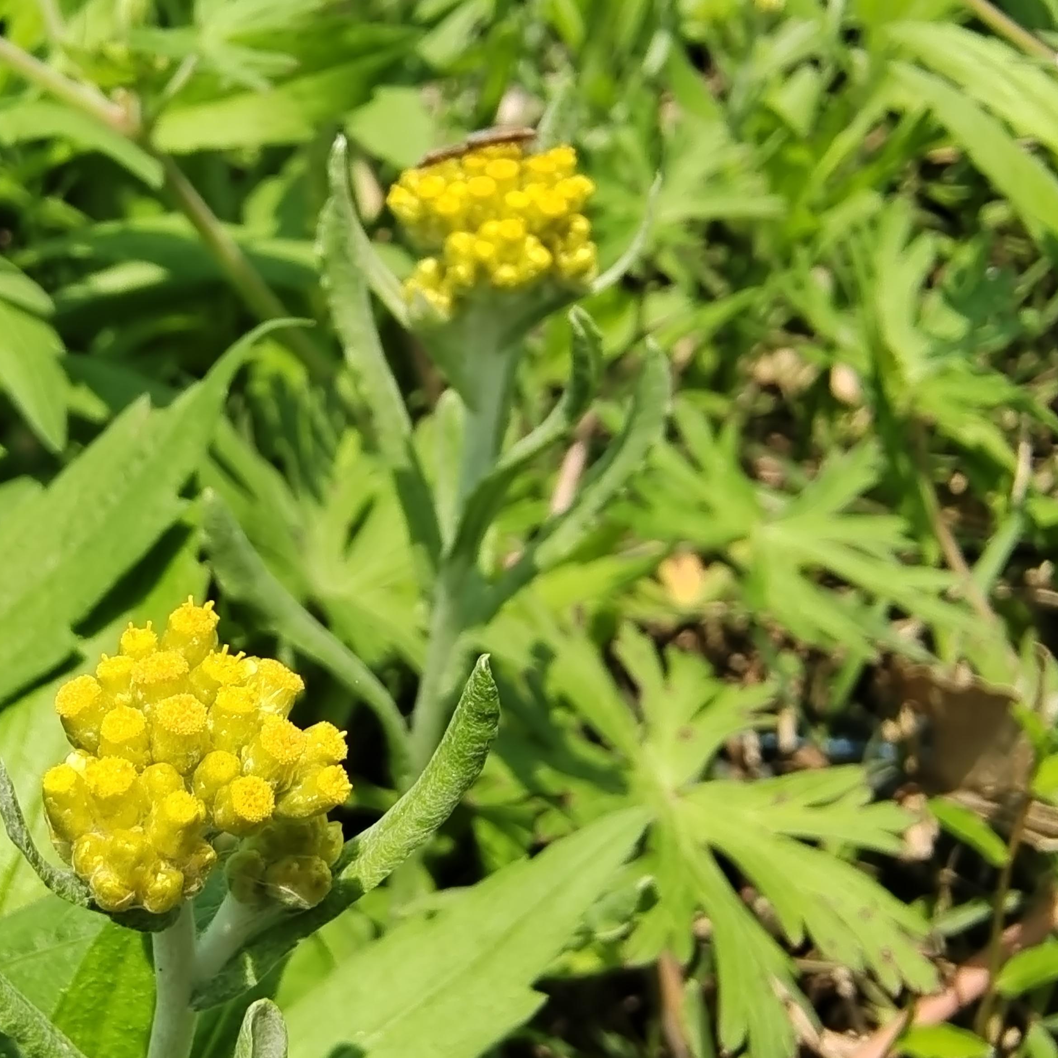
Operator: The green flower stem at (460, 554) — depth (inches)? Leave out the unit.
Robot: 8.4
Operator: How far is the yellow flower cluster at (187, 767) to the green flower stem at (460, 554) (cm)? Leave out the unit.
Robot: 7.8
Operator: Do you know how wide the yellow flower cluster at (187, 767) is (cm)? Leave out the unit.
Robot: 2.0
